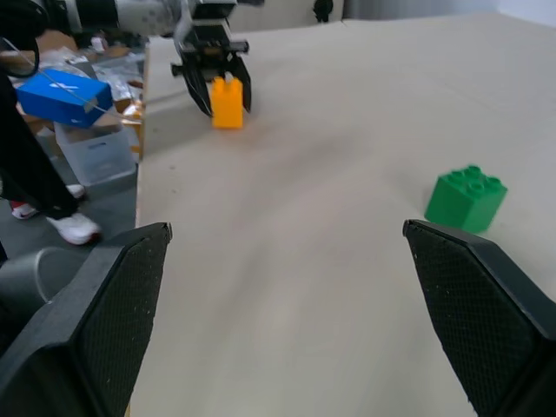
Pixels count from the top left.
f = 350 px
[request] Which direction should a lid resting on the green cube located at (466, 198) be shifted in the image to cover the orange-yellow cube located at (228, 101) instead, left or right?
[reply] left
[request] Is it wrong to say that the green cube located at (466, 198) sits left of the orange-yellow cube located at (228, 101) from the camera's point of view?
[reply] yes
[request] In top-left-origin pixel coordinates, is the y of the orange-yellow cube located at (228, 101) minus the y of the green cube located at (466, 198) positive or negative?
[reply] negative
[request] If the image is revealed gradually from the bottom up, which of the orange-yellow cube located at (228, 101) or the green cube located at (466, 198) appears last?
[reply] the orange-yellow cube
